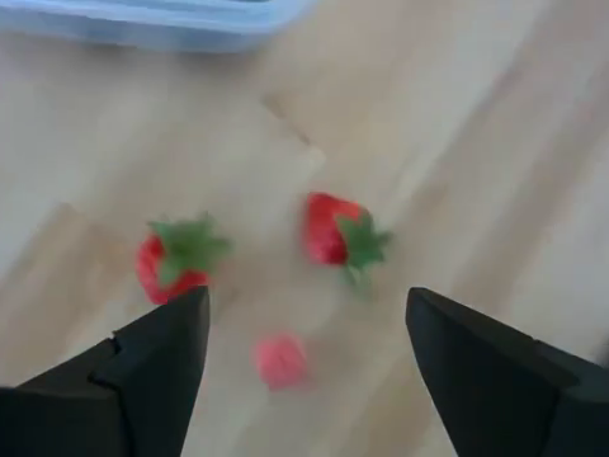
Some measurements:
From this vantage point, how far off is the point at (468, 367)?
3.2 inches
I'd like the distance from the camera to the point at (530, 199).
9.4 inches
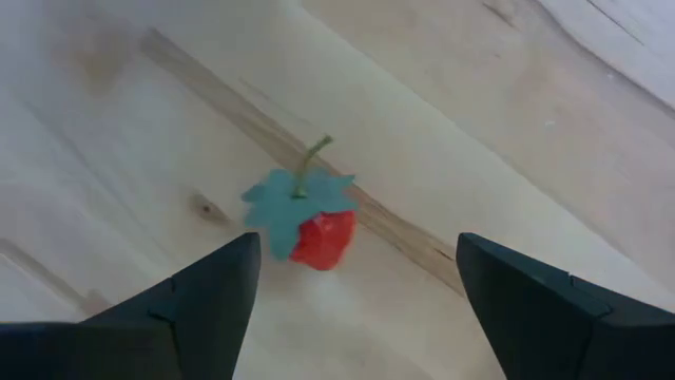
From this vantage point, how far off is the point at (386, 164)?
5.9 inches
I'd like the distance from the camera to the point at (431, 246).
6.0 inches
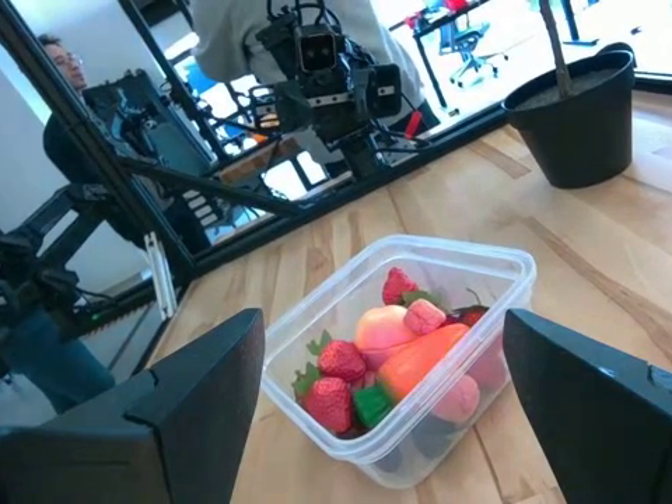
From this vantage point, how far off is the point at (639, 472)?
2.5 inches
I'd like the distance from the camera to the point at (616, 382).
2.7 inches
